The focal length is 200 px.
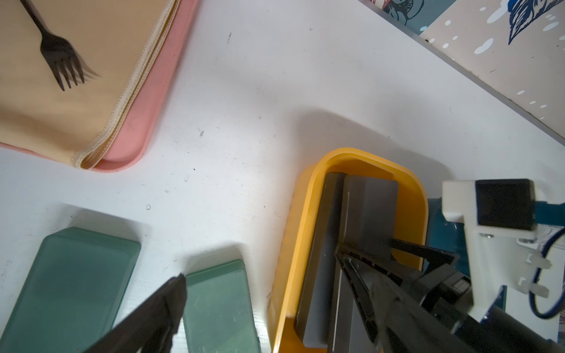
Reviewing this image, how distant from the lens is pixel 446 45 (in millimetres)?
373

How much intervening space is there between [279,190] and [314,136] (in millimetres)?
85

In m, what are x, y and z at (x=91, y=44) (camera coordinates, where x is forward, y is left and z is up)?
(0.196, 0.186, 0.119)

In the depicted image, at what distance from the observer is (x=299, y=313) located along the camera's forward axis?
0.209m

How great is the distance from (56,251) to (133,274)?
6.4 cm

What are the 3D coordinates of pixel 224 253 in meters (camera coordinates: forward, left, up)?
(0.231, 0.064, -0.089)

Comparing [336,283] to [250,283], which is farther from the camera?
[250,283]

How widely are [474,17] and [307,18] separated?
0.290 metres

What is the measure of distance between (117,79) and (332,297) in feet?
0.985

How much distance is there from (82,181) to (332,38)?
0.344 meters

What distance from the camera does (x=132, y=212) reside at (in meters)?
0.206

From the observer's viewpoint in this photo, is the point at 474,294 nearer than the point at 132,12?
Yes

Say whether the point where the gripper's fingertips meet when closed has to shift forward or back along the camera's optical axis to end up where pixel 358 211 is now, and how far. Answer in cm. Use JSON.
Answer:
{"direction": "forward", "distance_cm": 10.0}

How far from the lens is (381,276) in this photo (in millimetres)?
90

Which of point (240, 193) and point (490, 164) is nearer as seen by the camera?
point (240, 193)

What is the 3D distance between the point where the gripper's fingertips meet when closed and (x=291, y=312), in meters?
0.165

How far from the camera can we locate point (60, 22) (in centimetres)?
18.9

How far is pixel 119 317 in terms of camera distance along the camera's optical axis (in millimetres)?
202

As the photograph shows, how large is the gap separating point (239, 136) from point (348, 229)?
15.6 centimetres

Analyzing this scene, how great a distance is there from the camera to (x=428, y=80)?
0.342 meters

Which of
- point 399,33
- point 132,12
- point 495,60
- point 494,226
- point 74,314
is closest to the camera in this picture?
point 494,226

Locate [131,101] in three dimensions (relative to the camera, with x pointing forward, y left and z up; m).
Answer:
(0.204, 0.152, 0.069)

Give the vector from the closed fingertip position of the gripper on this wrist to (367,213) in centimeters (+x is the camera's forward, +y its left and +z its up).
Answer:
(10.0, -8.7, 1.2)

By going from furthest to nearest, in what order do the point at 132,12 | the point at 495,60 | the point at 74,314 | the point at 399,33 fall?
the point at 495,60, the point at 399,33, the point at 132,12, the point at 74,314

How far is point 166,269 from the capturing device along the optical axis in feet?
0.701

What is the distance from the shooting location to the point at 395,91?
31.8cm

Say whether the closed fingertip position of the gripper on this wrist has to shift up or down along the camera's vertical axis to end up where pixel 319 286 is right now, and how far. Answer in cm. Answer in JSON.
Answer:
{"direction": "down", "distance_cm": 5.8}
